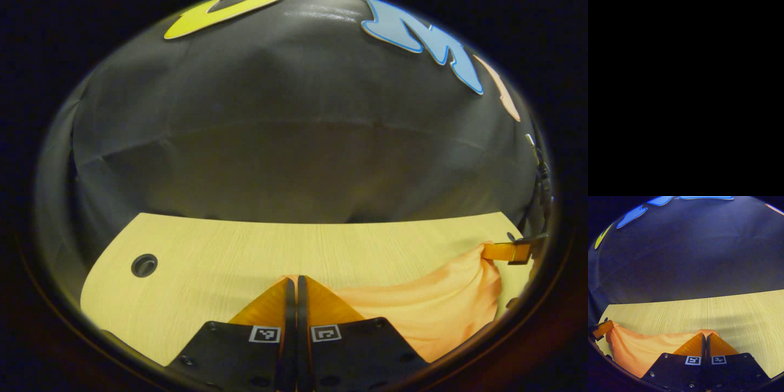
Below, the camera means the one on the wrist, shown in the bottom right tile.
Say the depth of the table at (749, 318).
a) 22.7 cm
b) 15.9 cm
b) 15.9 cm
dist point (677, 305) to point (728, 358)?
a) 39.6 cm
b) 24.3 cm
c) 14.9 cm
b) 24.3 cm
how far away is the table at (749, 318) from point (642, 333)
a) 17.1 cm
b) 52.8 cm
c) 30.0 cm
c) 30.0 cm
